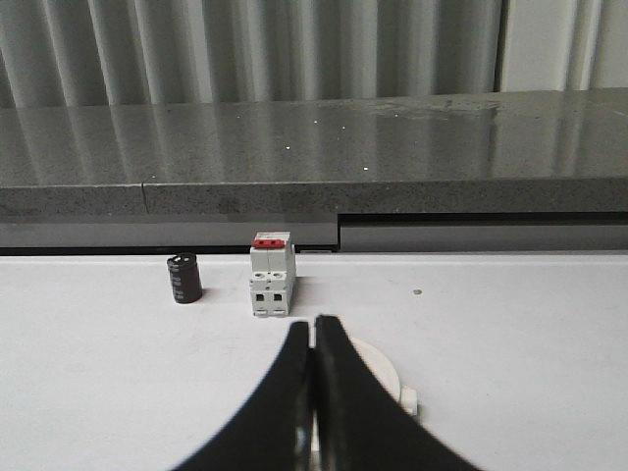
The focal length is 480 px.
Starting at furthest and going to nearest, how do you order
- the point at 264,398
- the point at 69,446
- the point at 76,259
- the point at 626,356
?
1. the point at 76,259
2. the point at 626,356
3. the point at 69,446
4. the point at 264,398

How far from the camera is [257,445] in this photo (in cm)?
6.6

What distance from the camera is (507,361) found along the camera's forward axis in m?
0.401

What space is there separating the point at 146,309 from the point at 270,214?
177mm

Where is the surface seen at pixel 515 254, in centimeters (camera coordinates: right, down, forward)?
(23.9, 3.6, 56.8)

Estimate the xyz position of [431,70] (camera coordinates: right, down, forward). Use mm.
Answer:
(249, -319, 1006)

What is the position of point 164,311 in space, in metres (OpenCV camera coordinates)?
(-0.150, 0.090, 0.497)

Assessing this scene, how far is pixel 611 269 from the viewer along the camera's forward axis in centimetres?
52.8

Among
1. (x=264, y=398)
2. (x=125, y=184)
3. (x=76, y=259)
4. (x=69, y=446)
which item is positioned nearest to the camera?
(x=264, y=398)

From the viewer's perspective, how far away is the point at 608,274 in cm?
51.8

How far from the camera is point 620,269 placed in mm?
527

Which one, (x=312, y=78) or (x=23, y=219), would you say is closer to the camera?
(x=23, y=219)

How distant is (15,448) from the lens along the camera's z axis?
34.3 centimetres

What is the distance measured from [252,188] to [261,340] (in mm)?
189

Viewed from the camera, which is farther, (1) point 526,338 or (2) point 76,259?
(2) point 76,259

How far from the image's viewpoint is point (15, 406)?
0.383 m

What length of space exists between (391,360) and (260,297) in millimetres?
138

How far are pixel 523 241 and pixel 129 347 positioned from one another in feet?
1.471

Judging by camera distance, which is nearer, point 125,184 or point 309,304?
point 309,304

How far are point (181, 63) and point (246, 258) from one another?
676 millimetres

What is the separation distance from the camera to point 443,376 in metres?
0.390

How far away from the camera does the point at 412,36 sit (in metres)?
1.011

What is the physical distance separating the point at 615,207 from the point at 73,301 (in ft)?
1.951
